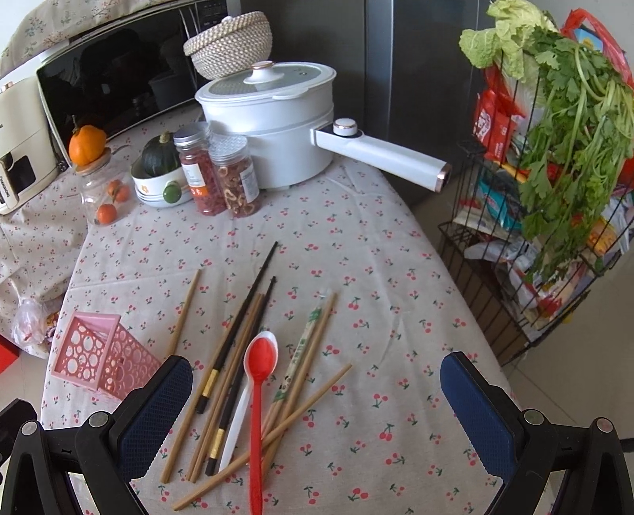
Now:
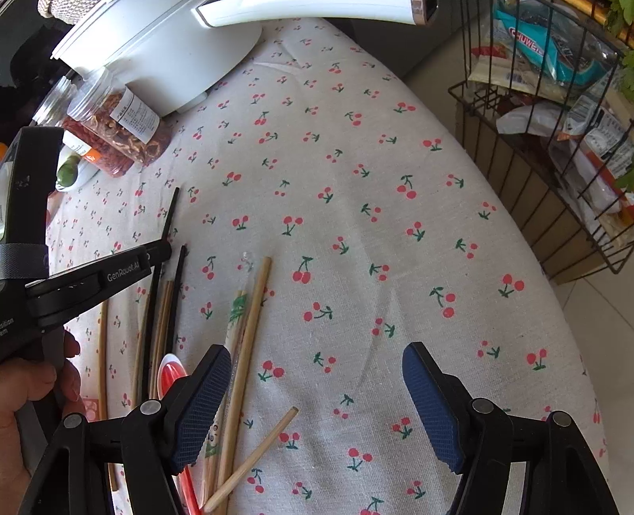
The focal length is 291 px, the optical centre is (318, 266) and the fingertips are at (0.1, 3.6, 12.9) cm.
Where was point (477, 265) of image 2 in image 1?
[443, 312]
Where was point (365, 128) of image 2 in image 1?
[393, 240]
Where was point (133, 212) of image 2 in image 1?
[225, 245]
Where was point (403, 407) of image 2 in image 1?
[404, 373]
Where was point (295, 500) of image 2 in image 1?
[337, 429]
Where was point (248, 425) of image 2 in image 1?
[310, 381]
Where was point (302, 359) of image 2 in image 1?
[351, 346]
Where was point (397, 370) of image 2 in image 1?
[402, 354]
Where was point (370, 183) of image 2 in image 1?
[393, 269]
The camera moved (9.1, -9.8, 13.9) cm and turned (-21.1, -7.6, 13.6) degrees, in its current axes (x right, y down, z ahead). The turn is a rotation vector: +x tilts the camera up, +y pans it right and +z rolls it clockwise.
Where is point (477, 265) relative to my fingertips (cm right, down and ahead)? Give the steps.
Match in image 1: (443, 312)
Lens distortion: large, but it mostly cancels out here
Corrected for the turn = (443, 312) rotated by (21.1, 7.6, -13.6) degrees = (491, 164)
Shift in y = 164 − 265 = -101 px
Pixels from centre = 164 − 266 = -102 px
Depth = (focal length × move down − pixels from centre × move ahead) / shift = (291 × (-9.8) − (-102) × 13.9) / (-101) = (-2851.8 − (-1417.8)) / (-101) = -1434 / (-101) = 14.2 cm
Right of the camera ≈ 8.7 cm
Down from the camera ≈ 0.0 cm
Offset = (right, down, depth) − fingertips = (8.7, 0.0, 14.2) − (0.1, 3.6, 12.9) = (8.6, -3.6, 1.3) cm
Between the fingers? no
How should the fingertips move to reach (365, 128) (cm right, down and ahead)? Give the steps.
Match in image 1: (393, 240)
Lens distortion: large, but it mostly cancels out here
Corrected for the turn = (393, 240) rotated by (21.1, 7.6, -13.6) degrees = (424, 93)
Shift in x = 424 − 365 = 59 px
Pixels from centre = 424 − 318 = 106 px
Depth = (focal length × move right − pixels from centre × move ahead) / shift = (291 × 9.1 − 106 × 13.9) / 59 = (2648.1 − 1473.4) / 59 = 1174.7 / 59 = 19.9 cm
Right of the camera ≈ 3.6 cm
Down from the camera ≈ -10.3 cm
Offset = (right, down, depth) − fingertips = (3.6, -10.3, 19.9) − (0.1, 3.6, 12.9) = (3.5, -13.9, 7.0) cm
Between the fingers? no
